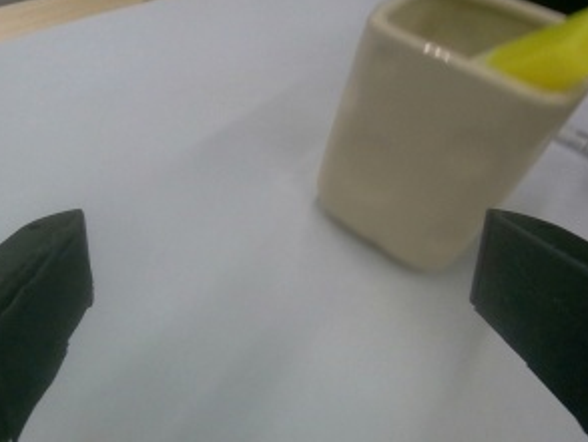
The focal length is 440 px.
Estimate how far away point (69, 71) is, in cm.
31.0
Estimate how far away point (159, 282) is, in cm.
20.3
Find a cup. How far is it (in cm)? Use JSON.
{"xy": [444, 129], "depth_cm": 16.5}
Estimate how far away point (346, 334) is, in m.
0.194
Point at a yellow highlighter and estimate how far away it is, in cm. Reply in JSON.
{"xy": [556, 55], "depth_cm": 14.0}
